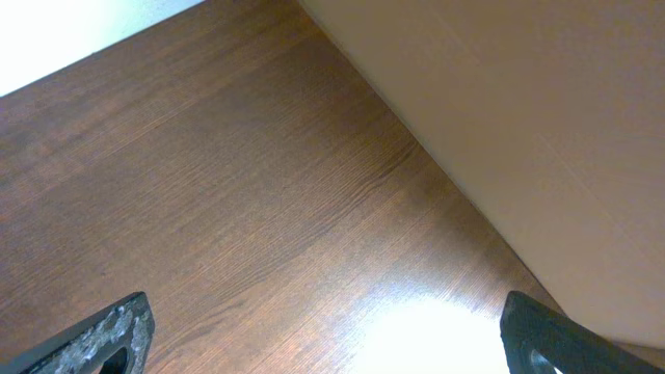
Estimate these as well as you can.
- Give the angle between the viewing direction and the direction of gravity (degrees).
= 20
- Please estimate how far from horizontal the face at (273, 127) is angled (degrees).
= 0
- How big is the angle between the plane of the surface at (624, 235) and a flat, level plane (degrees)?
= 90
